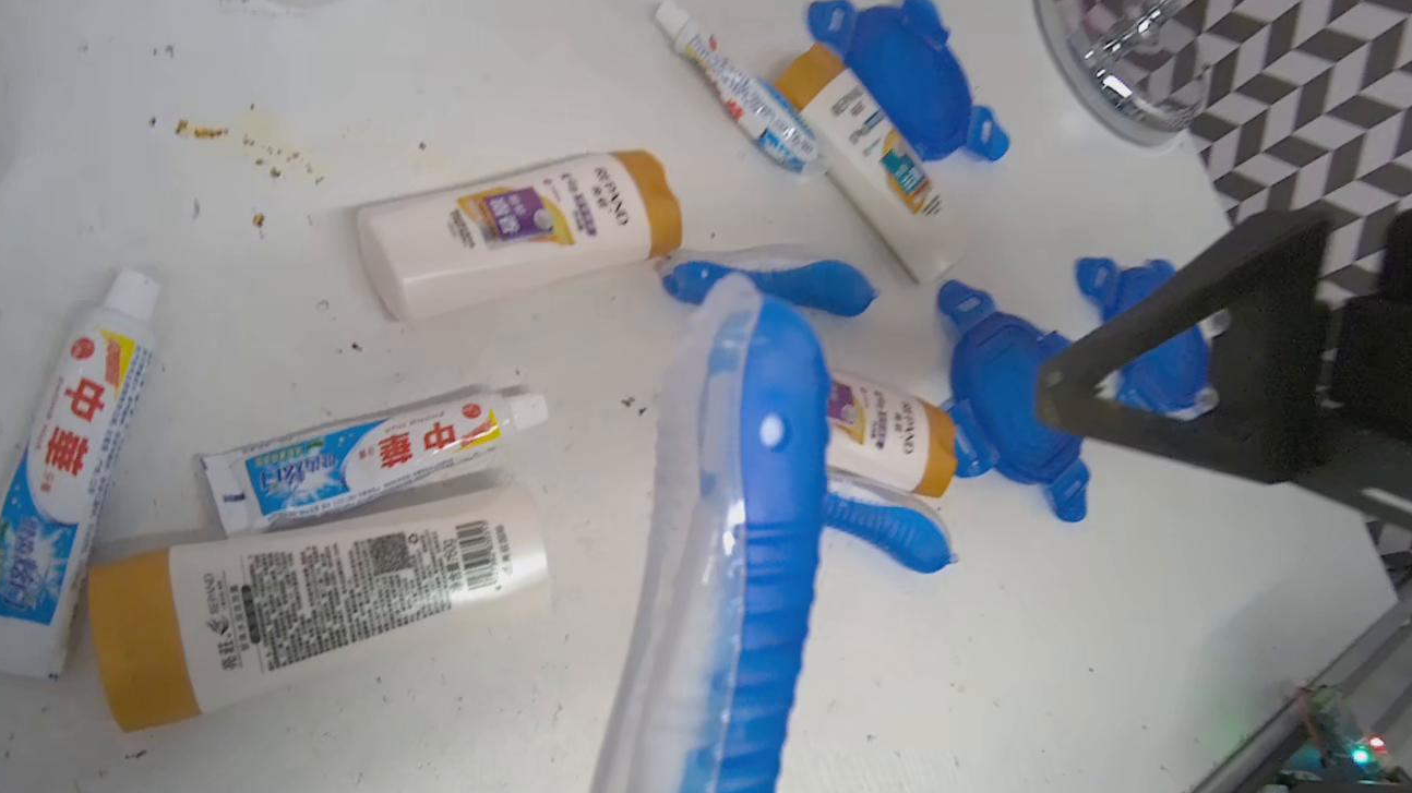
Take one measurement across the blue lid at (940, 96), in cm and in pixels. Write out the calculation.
True size ≈ 10.9 cm
Opposite edges: (865, 10), (995, 159)
Size in pixels = √((995 − 865)² + (159 − 10)²) = 198 px
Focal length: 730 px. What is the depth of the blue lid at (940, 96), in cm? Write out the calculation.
Depth = focal length × true size ÷ size in pixels = 730 × 10.9 ÷ 198 = 40.2 cm
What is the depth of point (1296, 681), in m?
0.423
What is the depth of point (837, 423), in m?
0.296
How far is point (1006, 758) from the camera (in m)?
0.321
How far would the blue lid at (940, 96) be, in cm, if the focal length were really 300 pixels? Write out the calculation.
Depth = focal length × true size ÷ size in pixels = 300 × 10.9 ÷ 198 = 16.5 cm
